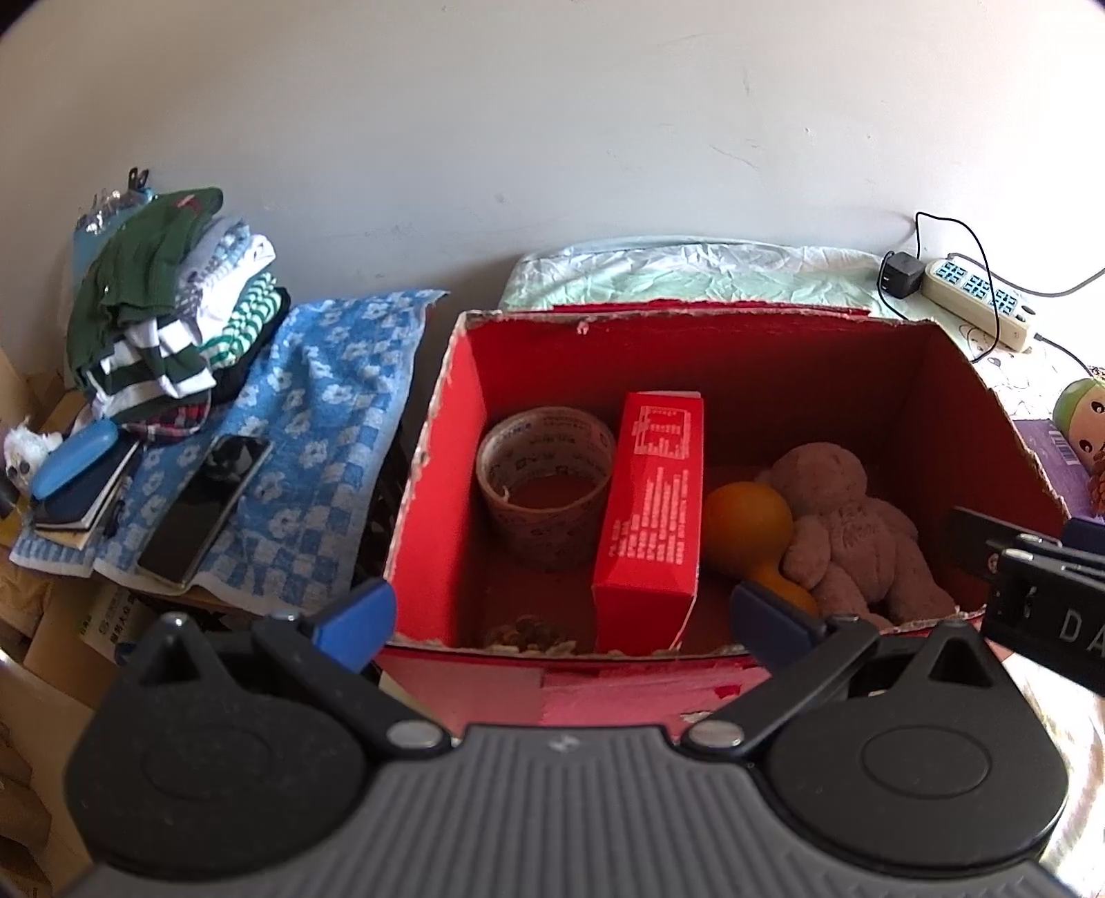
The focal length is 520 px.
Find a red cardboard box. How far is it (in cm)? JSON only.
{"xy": [646, 568], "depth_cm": 20.7}
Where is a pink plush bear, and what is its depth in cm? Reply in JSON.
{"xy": [853, 550], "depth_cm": 25.3}
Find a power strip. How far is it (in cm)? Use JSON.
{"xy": [957, 285], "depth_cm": 48.3}
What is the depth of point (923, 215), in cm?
51.6
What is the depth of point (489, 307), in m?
0.69
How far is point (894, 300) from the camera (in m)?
0.51
